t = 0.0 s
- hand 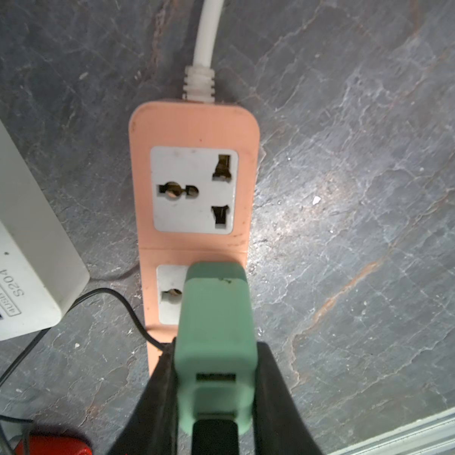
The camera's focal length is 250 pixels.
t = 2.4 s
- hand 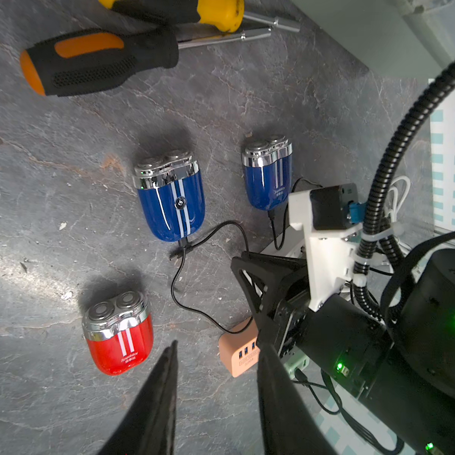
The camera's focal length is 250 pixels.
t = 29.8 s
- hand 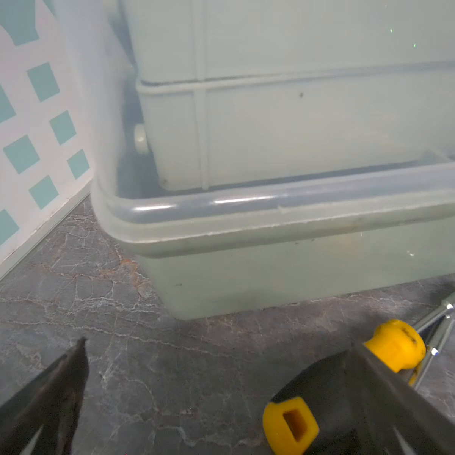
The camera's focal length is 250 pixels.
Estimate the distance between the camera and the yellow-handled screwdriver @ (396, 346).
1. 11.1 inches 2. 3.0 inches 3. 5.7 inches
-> 3
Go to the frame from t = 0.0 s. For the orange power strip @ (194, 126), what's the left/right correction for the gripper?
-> Left 0.3 inches.
